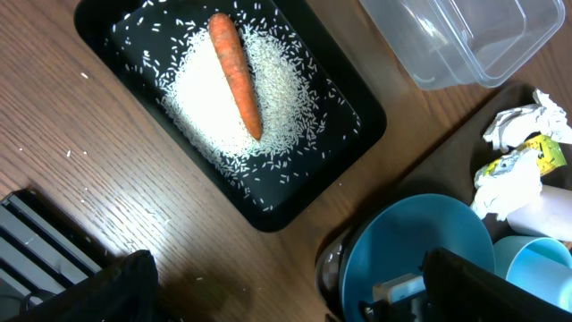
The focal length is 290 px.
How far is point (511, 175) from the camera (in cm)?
35.4
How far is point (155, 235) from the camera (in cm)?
30.0
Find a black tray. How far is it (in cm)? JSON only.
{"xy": [360, 115], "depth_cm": 34.2}
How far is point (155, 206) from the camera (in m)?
0.298
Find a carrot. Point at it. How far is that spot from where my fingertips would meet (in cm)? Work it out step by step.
Where the fingertips would meet: pixel (285, 264), depth ~ 9.5 cm
Carrot: pixel (223, 32), depth ~ 28.0 cm
Ahead = object depth - fingertip depth = 28.0 - 9.5 = 18.5 cm
Right of the fingertips ~ -6.1 cm
Down from the fingertips ~ -15.9 cm
Straight-line distance = sqrt(ahead**2 + right**2 + down**2) = sqrt(18.5**2 + (-6.1)**2 + (-15.9)**2) = 25.1 cm
